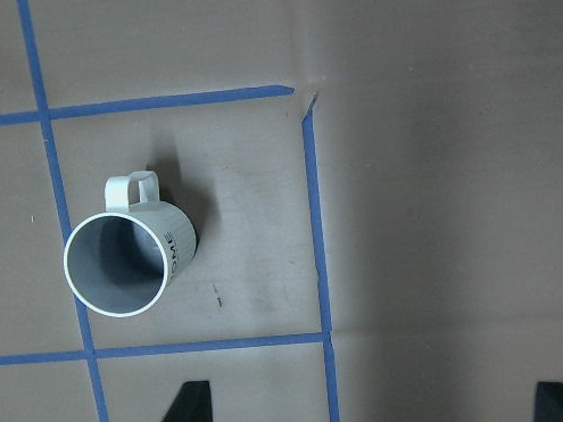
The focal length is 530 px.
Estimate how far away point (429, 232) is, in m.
0.41
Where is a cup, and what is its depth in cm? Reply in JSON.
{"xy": [129, 250], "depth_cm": 43.5}
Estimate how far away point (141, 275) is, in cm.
43.3
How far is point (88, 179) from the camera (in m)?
0.43
